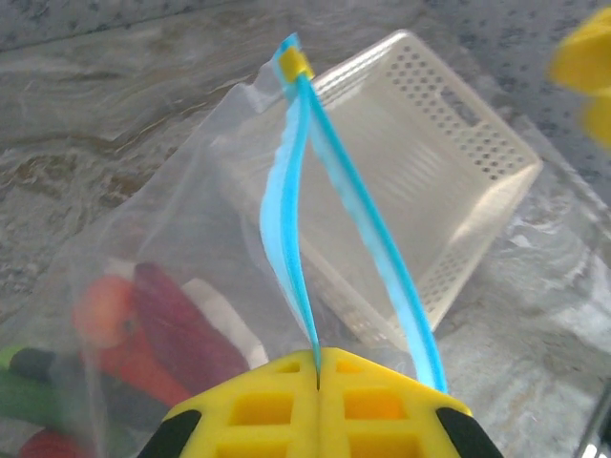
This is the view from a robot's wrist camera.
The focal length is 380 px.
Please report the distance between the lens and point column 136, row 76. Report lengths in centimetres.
It's 42.3cm away.
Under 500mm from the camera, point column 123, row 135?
Yes.
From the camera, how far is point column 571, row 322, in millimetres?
Looks like 498mm.
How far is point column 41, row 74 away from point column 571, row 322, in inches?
Approximately 27.6in.
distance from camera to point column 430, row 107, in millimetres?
About 534mm.
